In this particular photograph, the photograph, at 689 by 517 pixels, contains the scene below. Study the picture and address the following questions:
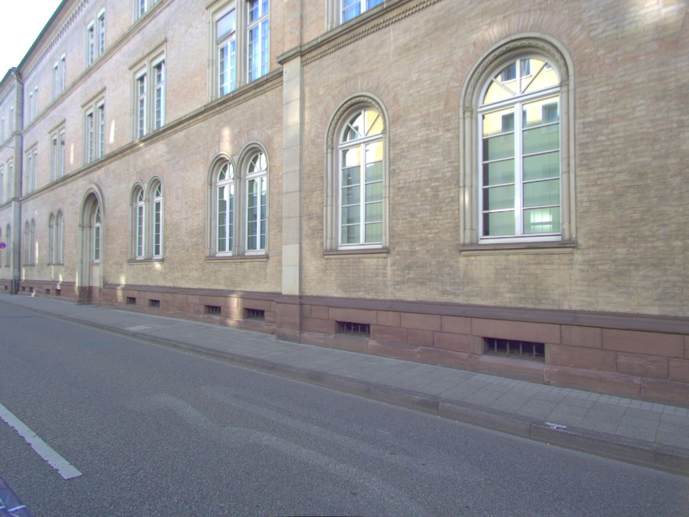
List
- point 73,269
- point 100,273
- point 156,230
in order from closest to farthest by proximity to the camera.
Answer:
point 156,230 < point 100,273 < point 73,269

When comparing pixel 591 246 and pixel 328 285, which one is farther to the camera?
pixel 328 285

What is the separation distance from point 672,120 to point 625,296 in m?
1.98

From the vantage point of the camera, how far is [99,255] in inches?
731

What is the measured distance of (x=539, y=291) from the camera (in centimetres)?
587

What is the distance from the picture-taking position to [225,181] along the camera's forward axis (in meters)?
11.7

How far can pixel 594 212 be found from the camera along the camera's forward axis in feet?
17.8

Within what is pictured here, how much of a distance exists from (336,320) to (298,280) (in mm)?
1270

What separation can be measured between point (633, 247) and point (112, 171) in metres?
17.2

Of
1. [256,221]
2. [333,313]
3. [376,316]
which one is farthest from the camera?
[256,221]

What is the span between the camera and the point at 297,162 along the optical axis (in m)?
8.87

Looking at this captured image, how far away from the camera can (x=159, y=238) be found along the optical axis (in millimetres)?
14134

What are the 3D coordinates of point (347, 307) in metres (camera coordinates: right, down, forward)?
(0.05, 0.86, 7.86)

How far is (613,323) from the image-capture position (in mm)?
5196

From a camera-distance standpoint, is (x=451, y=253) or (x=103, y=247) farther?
(x=103, y=247)

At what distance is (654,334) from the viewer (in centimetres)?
497

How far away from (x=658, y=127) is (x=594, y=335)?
94.8 inches

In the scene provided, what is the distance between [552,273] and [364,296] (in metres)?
3.11

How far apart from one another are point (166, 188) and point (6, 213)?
22.9m

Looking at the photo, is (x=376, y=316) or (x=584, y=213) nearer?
(x=584, y=213)

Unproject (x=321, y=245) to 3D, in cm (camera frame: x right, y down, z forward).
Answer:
(-45, -24, 847)

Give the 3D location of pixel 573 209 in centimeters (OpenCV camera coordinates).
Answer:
(288, -61, 557)

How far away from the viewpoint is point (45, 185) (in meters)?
23.0
